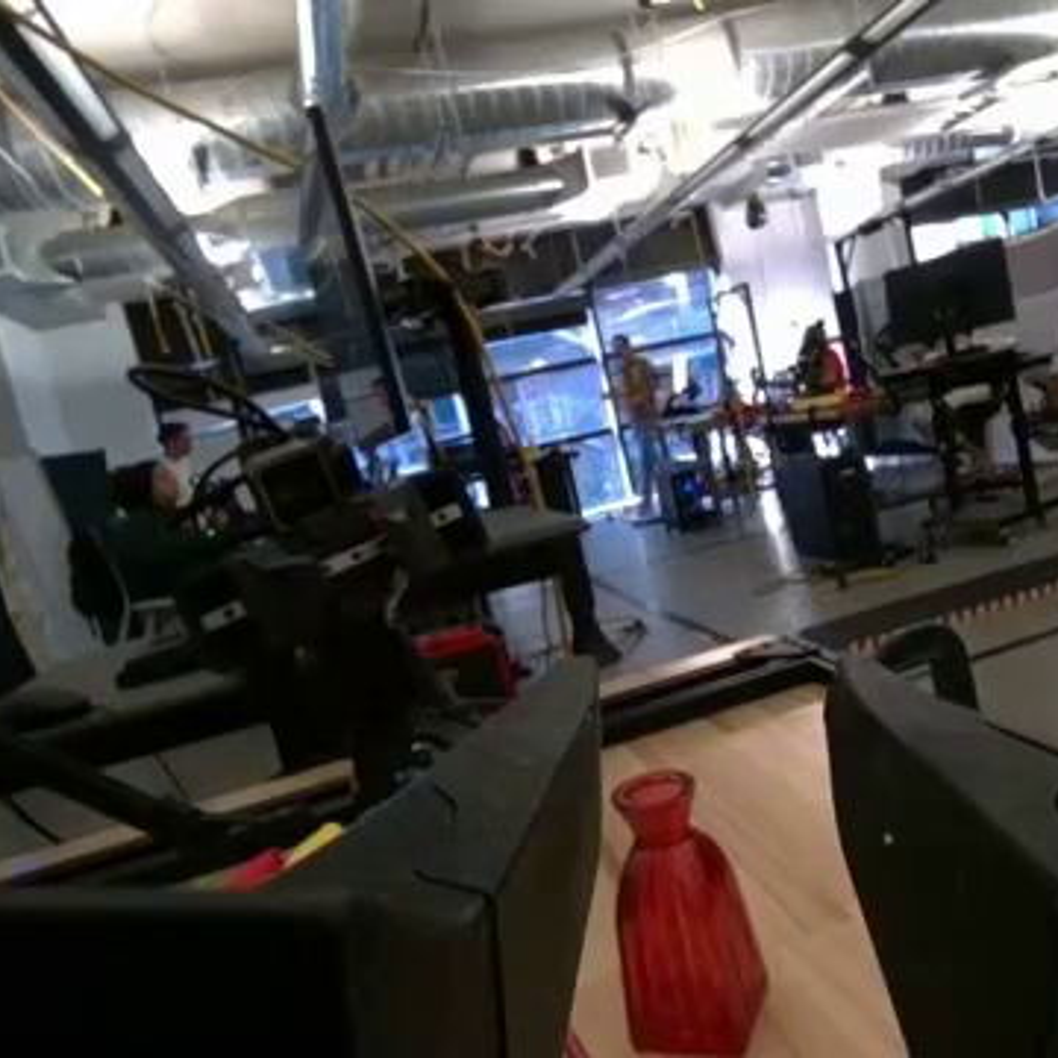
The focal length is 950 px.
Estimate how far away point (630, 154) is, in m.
5.600
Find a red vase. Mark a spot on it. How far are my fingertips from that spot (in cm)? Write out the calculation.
Where the fingertips would meet: pixel (724, 697), depth: about 10.9 cm
Red vase: pixel (686, 930), depth: about 39.2 cm
Forward = object depth - fingertip depth = 39.2 - 10.9 = 28.3 cm
Right of the fingertips: about 1.2 cm
Down from the fingertips: about 14.4 cm
Total distance = sqrt(forward^2 + right^2 + down^2) = sqrt(28.3^2 + 1.2^2 + 14.4^2) = 31.8 cm
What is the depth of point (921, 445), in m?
5.118
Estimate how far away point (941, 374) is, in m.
4.649
